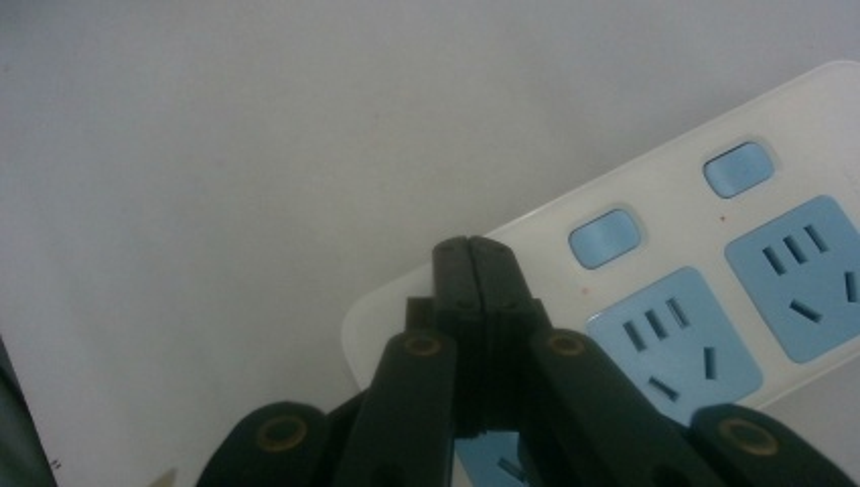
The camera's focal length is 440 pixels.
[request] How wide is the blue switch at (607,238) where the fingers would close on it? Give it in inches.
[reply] 0.4 in
